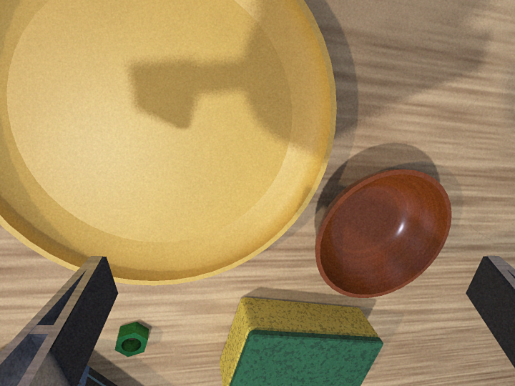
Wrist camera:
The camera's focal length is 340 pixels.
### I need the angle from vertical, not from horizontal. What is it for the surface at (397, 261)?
37°

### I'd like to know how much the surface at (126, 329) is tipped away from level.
90°

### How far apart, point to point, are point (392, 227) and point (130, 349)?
0.202 m

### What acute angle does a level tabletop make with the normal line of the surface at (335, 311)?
0°

